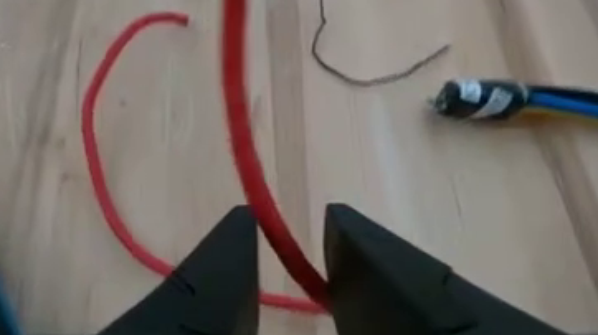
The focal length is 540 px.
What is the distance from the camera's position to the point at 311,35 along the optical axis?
0.834 feet

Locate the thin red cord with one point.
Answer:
(235, 65)

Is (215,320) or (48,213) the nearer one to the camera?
(215,320)

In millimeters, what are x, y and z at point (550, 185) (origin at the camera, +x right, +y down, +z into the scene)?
(103, 7, 235)

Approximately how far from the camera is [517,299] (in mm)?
211

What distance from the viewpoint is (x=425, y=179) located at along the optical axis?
0.228m

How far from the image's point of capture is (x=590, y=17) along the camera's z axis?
28.1 cm

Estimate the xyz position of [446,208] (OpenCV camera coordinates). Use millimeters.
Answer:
(58, 16, 224)

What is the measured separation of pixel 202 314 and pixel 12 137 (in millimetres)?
186

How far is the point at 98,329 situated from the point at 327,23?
0.557ft

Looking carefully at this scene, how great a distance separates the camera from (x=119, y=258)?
196 millimetres

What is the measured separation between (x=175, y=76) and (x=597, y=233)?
18.5cm

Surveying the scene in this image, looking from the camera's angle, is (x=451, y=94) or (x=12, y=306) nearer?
(x=12, y=306)

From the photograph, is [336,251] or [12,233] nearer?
[336,251]

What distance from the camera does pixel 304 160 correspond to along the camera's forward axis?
8.84 inches

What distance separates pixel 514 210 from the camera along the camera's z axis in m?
0.227

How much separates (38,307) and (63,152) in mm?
63

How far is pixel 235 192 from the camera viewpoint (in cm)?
21.4
